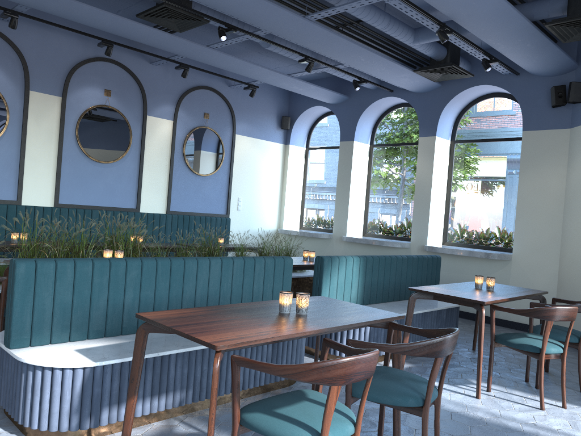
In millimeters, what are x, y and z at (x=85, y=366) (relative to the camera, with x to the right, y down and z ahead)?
(-1086, 786, 2664)

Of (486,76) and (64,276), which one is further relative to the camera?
(486,76)

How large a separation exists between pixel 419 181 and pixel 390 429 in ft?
17.3

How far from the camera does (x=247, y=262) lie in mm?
3968

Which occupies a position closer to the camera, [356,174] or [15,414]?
[15,414]

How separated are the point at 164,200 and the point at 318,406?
256 inches

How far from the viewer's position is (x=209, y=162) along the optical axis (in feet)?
28.9

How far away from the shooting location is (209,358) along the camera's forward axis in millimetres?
3270

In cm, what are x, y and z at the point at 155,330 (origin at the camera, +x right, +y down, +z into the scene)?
(-69, 57, 257)

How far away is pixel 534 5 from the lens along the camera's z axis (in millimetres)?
5275

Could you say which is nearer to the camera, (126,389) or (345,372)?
(345,372)

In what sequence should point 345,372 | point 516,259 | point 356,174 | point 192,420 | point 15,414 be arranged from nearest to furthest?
1. point 345,372
2. point 15,414
3. point 192,420
4. point 516,259
5. point 356,174

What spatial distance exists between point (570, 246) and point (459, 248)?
1558 millimetres

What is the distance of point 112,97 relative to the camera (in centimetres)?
750

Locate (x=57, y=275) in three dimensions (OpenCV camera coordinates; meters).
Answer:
(-1.37, 0.33, 2.95)

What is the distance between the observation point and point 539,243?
21.7ft

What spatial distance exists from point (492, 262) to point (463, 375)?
296 centimetres

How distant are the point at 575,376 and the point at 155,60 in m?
6.87

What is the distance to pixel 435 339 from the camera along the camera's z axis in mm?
2453

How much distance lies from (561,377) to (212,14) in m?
5.26

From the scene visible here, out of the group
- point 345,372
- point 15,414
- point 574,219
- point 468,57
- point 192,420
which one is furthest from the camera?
point 468,57

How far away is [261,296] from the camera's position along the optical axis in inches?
161

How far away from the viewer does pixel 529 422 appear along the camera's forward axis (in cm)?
351
